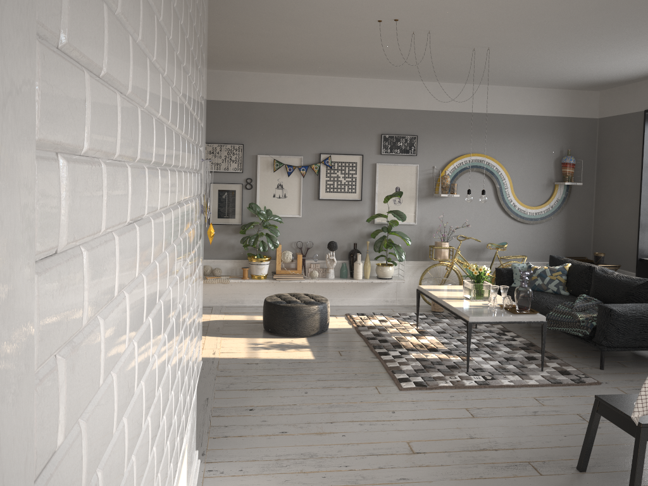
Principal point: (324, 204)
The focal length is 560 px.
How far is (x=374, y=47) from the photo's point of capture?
5.64 metres

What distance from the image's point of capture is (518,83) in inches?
292

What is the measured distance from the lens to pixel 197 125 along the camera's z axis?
8.38 ft

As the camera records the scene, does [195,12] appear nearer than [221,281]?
Yes

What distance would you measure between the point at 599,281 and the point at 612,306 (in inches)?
36.9

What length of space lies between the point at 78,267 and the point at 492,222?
7.45 meters

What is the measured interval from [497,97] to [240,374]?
16.8 feet

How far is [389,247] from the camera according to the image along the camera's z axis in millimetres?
7223

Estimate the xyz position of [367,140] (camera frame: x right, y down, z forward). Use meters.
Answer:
(0.57, -0.85, 7.38)

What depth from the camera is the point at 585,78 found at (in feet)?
22.7

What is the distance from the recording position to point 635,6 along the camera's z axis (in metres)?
4.13

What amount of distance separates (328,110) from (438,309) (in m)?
2.92

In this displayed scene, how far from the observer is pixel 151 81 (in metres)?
1.26

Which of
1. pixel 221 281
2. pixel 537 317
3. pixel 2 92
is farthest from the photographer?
pixel 221 281

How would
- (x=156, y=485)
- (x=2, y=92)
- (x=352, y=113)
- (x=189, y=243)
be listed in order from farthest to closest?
(x=352, y=113) > (x=189, y=243) > (x=156, y=485) > (x=2, y=92)

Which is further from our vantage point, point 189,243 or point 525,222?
point 525,222

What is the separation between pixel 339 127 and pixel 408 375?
3.61 metres

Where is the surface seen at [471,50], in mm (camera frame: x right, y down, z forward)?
(1481, -1555, 5636)

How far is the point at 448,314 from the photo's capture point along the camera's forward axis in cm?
700

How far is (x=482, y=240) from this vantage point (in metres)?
7.68

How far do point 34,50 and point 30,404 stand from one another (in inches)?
14.1

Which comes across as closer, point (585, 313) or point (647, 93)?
point (585, 313)

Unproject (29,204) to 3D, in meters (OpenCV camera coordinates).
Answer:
(-0.29, 0.00, 0.56)
